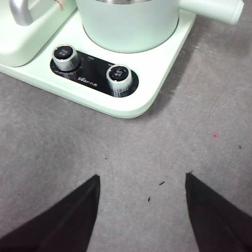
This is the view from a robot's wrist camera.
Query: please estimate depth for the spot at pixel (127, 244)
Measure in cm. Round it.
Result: Roughly 29 centimetres from the viewpoint.
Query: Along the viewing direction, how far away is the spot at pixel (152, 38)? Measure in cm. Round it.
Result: It's about 33 centimetres away.
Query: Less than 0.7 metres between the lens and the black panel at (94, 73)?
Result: yes
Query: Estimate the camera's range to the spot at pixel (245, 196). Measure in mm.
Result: Estimated at 298 millimetres.
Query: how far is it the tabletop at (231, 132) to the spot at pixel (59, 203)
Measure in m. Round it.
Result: The distance is about 0.31 metres.
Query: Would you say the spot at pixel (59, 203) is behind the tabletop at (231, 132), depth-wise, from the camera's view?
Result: no
